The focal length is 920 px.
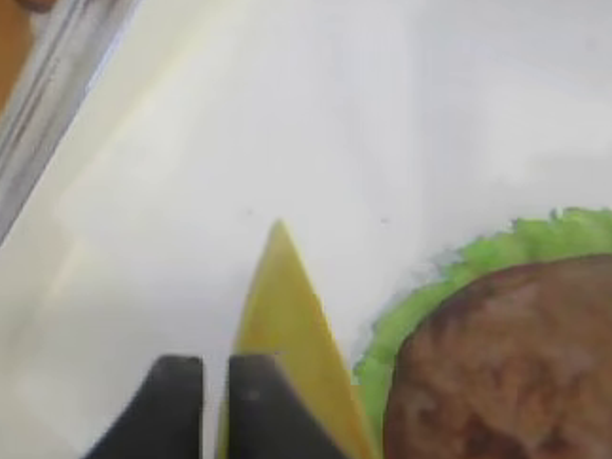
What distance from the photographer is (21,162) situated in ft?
0.983

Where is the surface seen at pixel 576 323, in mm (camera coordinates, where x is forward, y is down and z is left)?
(206, 20, -58)

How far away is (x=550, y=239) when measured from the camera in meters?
0.225

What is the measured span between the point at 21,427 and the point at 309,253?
0.385 ft

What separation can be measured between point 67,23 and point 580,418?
0.611ft

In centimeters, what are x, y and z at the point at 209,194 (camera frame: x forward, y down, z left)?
(29.8, -1.1, 3.1)

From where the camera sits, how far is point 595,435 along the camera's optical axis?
202 mm

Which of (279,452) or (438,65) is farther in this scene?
(438,65)

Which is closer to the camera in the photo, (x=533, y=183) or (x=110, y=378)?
(x=533, y=183)

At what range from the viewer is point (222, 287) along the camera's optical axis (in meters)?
0.291

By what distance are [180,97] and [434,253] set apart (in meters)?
0.102

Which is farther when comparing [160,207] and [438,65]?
[160,207]

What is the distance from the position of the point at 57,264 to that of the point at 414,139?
0.428ft

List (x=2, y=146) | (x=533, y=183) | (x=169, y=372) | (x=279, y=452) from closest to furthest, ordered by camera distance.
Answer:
1. (x=279, y=452)
2. (x=169, y=372)
3. (x=533, y=183)
4. (x=2, y=146)

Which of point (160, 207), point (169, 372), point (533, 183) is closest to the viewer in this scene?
point (169, 372)

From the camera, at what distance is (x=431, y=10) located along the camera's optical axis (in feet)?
0.911

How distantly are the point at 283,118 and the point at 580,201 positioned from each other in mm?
92

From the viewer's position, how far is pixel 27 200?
0.301 m

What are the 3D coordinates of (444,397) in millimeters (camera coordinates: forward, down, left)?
(215, 38, -31)

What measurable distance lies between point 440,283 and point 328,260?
50 mm

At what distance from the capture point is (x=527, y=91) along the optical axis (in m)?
0.262

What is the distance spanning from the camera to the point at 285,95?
292 mm

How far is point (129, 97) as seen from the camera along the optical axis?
30.7cm
